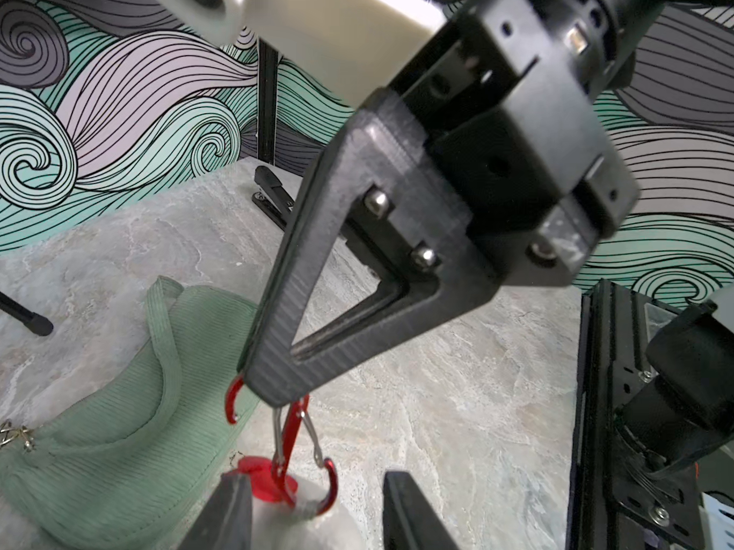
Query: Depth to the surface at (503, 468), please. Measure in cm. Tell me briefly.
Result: Roughly 36.6 cm from the viewpoint.
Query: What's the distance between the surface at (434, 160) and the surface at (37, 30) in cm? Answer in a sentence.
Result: The distance is about 58.8 cm.
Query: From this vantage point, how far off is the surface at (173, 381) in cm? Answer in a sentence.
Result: It's roughly 34.6 cm from the lens.
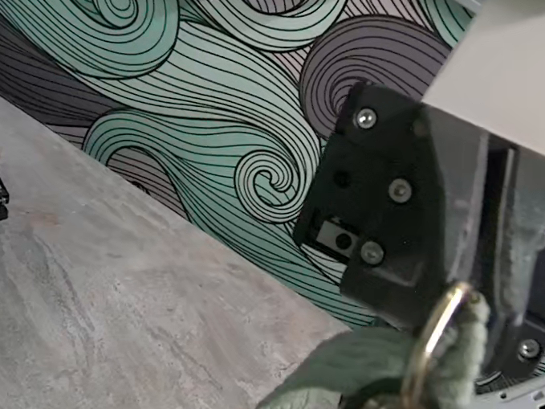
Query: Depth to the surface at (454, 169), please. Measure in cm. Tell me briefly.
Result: Roughly 15.1 cm from the viewpoint.
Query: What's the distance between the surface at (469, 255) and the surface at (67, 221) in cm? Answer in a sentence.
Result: The distance is about 58.6 cm.
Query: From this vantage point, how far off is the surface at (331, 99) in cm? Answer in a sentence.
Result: It's roughly 70.1 cm from the lens.
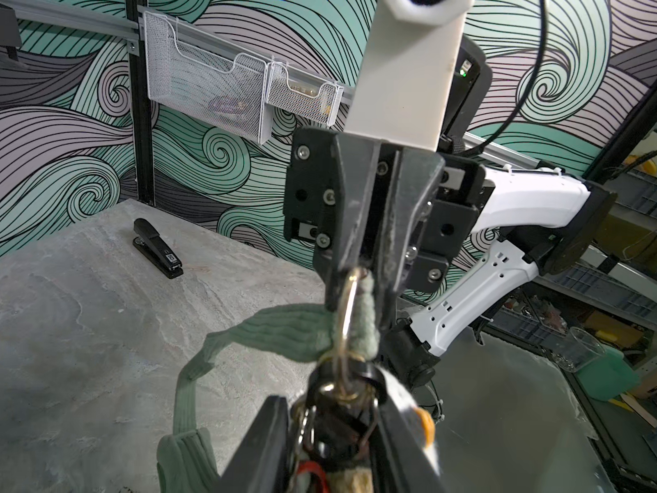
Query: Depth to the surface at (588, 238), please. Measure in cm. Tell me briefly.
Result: Roughly 38.7 cm from the viewpoint.
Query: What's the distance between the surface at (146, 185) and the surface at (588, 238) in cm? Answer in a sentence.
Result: The distance is about 98.6 cm.
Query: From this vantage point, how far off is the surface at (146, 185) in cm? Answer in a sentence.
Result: It's roughly 79.3 cm from the lens.
